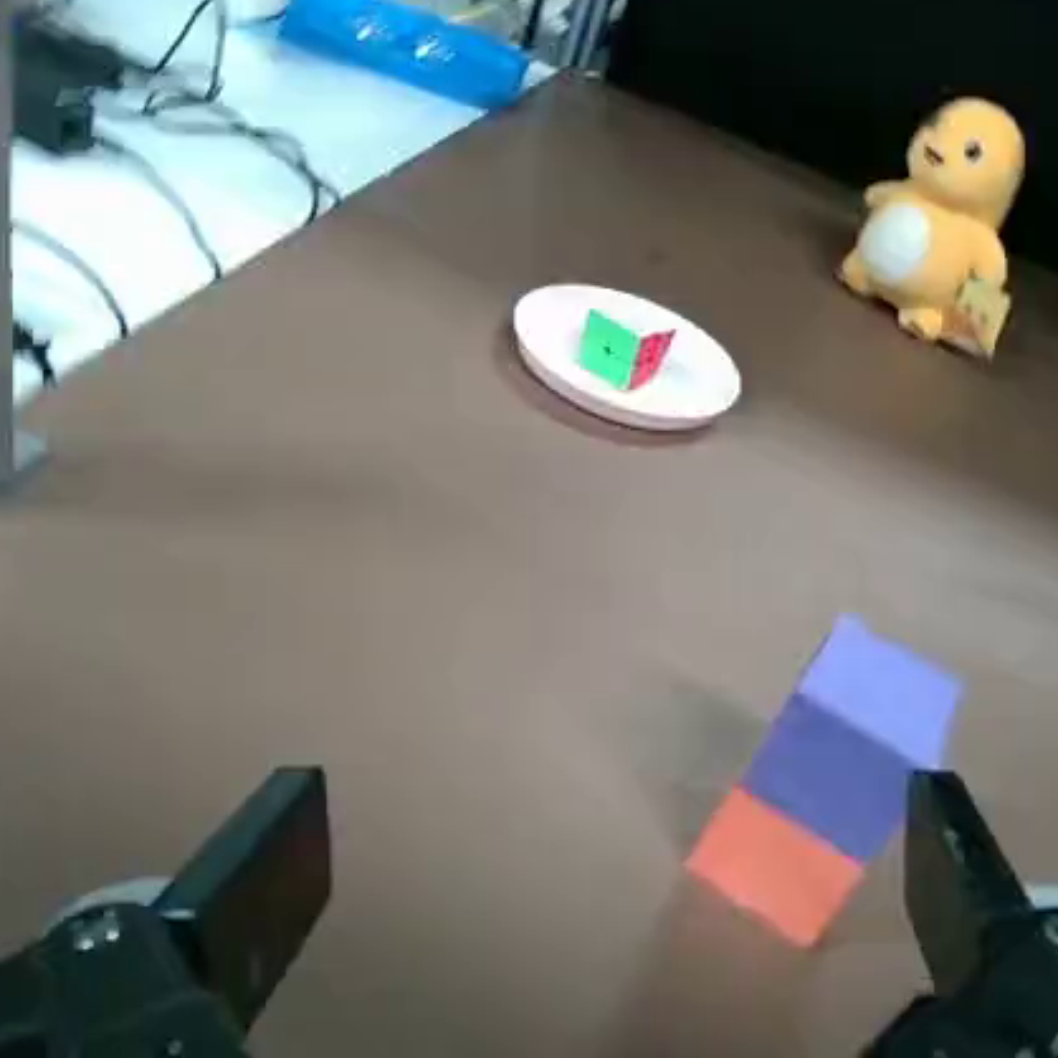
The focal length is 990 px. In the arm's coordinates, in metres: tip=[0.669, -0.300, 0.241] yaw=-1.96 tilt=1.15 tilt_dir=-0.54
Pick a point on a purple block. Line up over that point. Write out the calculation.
Purple block: pixel (879, 717)
Going straight down, the gripper lands: below the picture
Gap right in the picture ≈ 0.128 m
Gap up in the picture ≈ 0.158 m
Picture right, in the arm's axes = (cos(yaw), sin(yaw)) = (cos(-1.96), sin(-1.96)) = (-0.379, -0.925)
Picture up, in the arm's axes = (-sin(yaw), cos(yaw)) = (0.925, -0.379)
Move = gap right * picture right + gap up * picture up = 0.128 * (-0.379, -0.925) + 0.158 * (0.925, -0.379) = (0.098, -0.178) m
Target = tip + move = (0.669, -0.300) + (0.098, -0.178) = (0.767, -0.478) m
Length of the move = sqrt(0.098^2 + (-0.178)^2) = 0.203 m
Lined up already (within 0.02 m)? 0.203 >= 0.02, so no
